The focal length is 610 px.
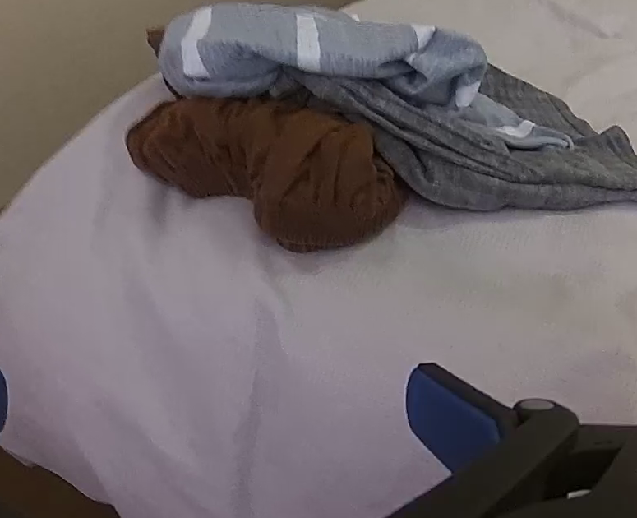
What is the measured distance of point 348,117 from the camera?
1.312 ft

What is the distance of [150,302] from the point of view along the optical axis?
40.0 centimetres

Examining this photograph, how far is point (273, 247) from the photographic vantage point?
1.315 feet

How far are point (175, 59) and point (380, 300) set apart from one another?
8.40 inches

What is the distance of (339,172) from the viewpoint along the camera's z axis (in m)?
0.366

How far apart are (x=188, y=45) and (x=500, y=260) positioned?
0.253 m

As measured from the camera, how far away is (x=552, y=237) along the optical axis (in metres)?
0.412

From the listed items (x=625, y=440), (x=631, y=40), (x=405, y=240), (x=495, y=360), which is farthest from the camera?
(x=631, y=40)

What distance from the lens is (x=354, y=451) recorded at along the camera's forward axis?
0.322 metres

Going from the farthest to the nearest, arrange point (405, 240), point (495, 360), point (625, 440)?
point (405, 240), point (495, 360), point (625, 440)

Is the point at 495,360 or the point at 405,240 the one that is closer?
the point at 495,360

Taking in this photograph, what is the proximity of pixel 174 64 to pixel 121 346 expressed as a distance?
196 mm

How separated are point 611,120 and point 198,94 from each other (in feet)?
1.477

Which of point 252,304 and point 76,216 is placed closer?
point 252,304

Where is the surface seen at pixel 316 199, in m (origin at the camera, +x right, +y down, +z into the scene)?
(-0.001, -0.035, 0.365)

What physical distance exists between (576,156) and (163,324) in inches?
13.43

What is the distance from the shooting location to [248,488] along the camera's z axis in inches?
13.70

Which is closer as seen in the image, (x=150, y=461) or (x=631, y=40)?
(x=150, y=461)

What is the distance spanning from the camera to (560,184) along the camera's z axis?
0.429 meters

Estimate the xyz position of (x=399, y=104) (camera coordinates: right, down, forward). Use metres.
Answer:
(0.054, -0.099, 0.392)

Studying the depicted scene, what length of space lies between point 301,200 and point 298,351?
0.290 feet

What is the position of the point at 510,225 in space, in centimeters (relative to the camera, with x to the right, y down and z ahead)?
(13.4, -2.2, 41.7)

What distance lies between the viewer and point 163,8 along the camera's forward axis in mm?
1458
